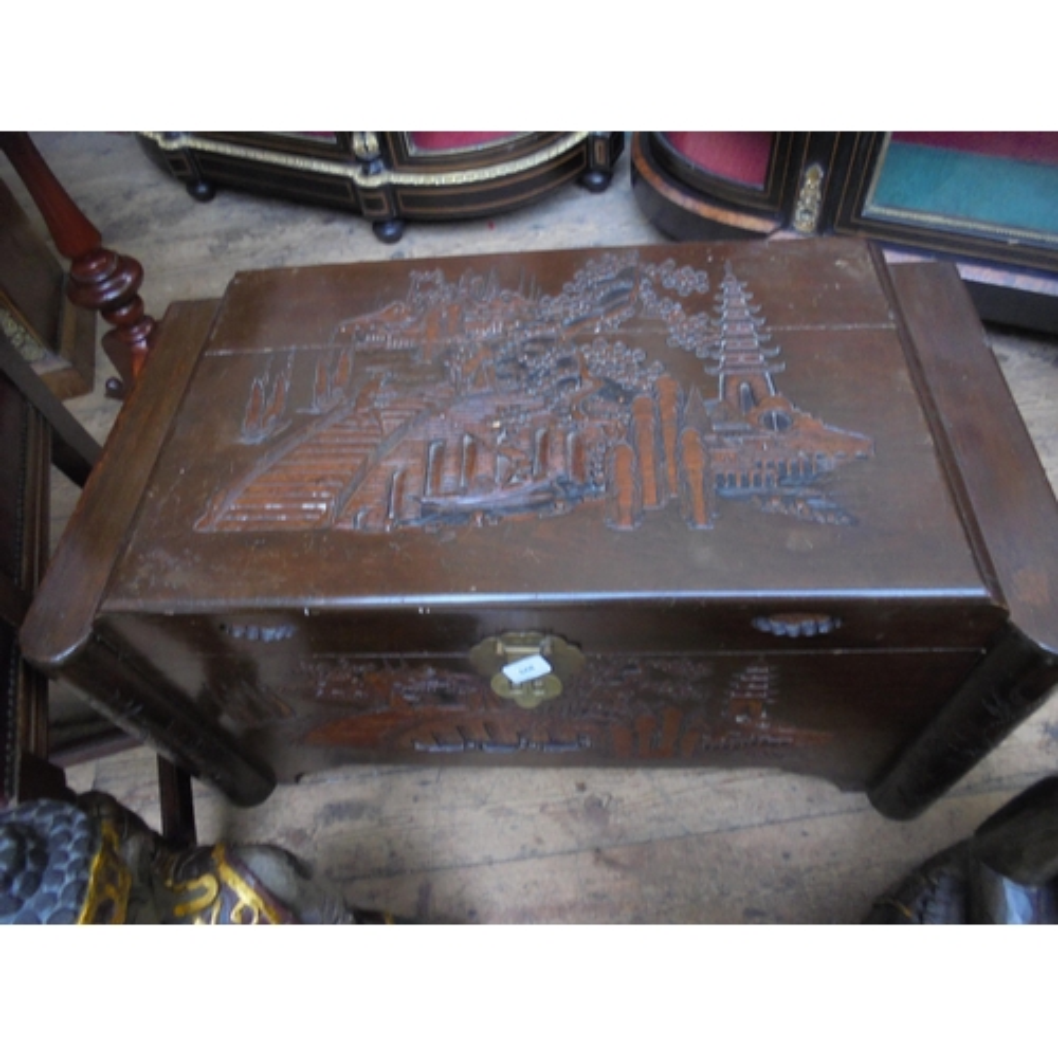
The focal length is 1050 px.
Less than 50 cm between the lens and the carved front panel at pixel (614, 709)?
Nope
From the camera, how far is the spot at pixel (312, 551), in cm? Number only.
99.9
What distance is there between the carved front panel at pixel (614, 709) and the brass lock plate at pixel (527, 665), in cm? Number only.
15.2
